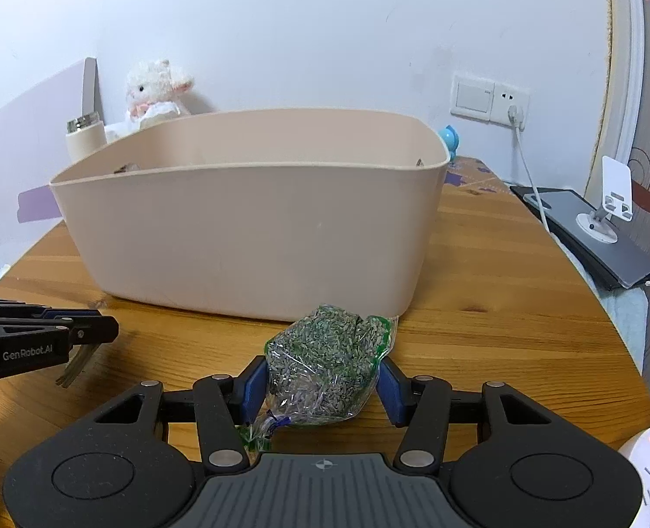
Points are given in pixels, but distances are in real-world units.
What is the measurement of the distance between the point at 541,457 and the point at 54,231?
23.32 inches

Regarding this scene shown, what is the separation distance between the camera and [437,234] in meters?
0.340

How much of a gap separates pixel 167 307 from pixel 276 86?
1.726 ft

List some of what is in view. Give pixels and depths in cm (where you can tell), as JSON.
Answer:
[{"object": "white phone stand", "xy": [608, 201]}, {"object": "wooden desk", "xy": [491, 344], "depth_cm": 21.1}, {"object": "grey slab", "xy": [621, 259]}, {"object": "large beige tub", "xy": [256, 235], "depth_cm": 17.2}]

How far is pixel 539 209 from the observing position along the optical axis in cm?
47.9

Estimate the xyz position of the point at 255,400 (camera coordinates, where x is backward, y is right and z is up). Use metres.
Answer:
(-0.101, -0.024, -0.046)

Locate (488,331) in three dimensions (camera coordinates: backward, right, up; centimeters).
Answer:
(-22.2, 12.5, -4.9)

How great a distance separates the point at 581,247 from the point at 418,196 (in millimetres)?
471

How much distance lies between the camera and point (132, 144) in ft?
0.963

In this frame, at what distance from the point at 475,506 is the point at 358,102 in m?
0.659

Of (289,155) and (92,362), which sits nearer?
(92,362)

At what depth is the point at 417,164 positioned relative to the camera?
271 millimetres

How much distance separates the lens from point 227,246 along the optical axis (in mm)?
179

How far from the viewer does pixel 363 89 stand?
572 mm

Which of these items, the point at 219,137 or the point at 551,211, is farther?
the point at 551,211

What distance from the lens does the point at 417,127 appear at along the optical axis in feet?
0.893

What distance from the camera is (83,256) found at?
0.696 ft

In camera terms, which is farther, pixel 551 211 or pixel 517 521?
pixel 551 211
